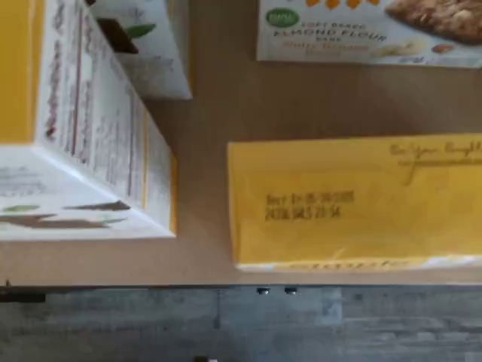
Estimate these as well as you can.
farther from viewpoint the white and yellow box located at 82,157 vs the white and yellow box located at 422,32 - The white and yellow box located at 422,32.
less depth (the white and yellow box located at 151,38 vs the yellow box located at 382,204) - The yellow box.
